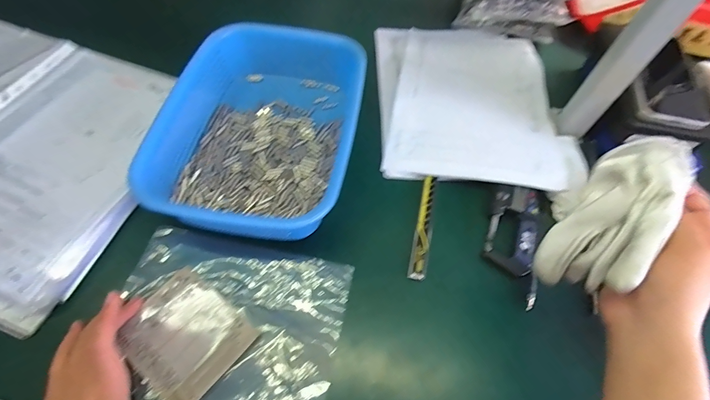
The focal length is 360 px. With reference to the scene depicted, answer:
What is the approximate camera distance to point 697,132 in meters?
0.40

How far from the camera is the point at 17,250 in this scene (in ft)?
1.11

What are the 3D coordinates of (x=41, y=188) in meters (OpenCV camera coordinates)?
(-0.329, -0.012, 0.377)

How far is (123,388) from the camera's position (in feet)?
0.94

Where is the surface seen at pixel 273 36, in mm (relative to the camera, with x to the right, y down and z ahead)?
(-107, -214, 470)

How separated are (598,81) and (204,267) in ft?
1.58

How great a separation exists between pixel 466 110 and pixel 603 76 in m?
0.16

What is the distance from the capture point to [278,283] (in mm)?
371

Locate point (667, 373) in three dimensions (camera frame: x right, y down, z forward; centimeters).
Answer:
(19.8, 11.0, 22.7)

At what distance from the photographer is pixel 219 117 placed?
1.523 ft

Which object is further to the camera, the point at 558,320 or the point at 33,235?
the point at 558,320

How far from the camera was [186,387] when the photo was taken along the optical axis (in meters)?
0.31

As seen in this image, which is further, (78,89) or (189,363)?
(78,89)

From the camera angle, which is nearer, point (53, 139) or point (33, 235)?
point (33, 235)

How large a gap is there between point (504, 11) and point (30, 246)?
0.67 m

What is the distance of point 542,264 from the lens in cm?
30.2

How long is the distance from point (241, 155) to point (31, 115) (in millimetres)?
248

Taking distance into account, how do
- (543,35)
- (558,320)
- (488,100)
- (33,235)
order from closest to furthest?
1. (33,235)
2. (558,320)
3. (488,100)
4. (543,35)

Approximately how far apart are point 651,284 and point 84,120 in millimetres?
573

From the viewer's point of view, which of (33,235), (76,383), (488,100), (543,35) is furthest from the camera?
(543,35)

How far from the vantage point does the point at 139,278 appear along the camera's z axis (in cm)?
36.0

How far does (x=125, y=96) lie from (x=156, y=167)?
146 mm

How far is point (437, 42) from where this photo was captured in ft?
1.88
